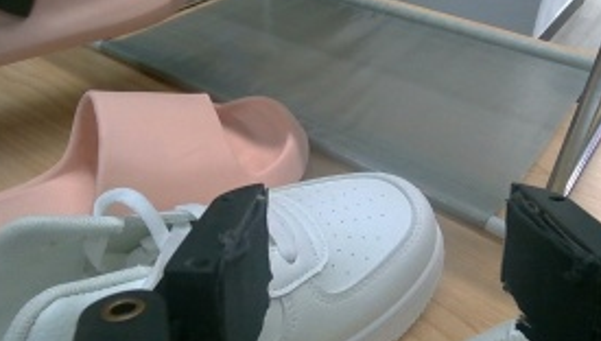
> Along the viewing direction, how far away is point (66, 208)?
29.6 centimetres.
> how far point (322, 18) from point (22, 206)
36.8 centimetres.
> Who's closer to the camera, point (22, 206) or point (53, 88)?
Point (22, 206).
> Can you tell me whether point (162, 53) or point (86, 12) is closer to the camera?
Point (86, 12).
